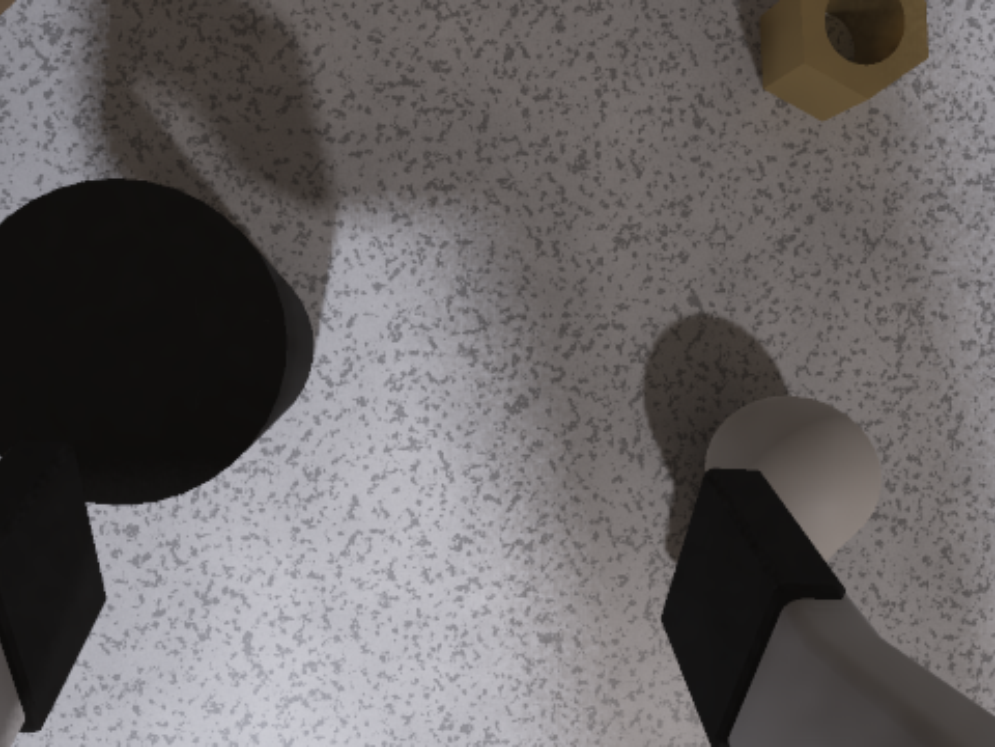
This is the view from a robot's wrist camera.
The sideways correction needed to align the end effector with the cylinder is 3.6 cm to the left.
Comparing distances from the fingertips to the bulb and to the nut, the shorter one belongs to the bulb.
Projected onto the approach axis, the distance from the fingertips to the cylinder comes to 1.8 cm.
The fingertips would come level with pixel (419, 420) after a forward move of 8.2 cm.
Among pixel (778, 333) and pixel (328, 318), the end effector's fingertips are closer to pixel (328, 318).
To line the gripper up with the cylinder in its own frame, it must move 2.0 cm up.
